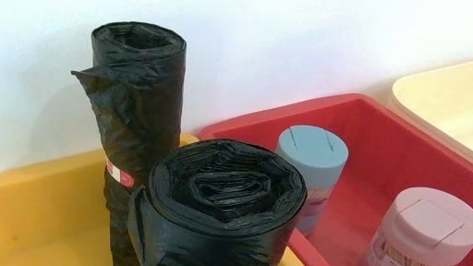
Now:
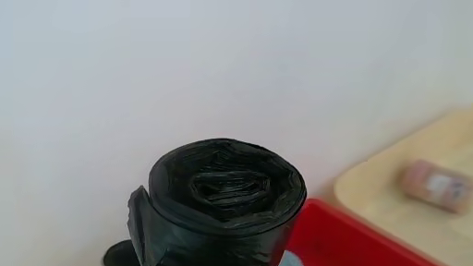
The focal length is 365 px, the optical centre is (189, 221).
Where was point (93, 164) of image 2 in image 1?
out of view
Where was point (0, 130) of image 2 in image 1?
out of view
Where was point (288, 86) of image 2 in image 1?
out of view
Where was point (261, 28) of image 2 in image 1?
out of view
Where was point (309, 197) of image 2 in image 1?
[359, 96]
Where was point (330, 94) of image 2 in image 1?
out of view
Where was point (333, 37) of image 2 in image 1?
out of view
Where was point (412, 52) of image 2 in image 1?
out of view
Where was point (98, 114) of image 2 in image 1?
out of view
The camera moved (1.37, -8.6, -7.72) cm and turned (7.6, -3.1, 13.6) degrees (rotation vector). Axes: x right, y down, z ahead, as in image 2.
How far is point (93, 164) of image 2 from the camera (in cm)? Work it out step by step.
In image 1: out of view, so can't triangulate
Estimated depth ≈ 26.4 cm
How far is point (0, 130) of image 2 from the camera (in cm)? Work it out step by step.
In image 1: out of view, so can't triangulate
Estimated depth ≈ 21.6 cm
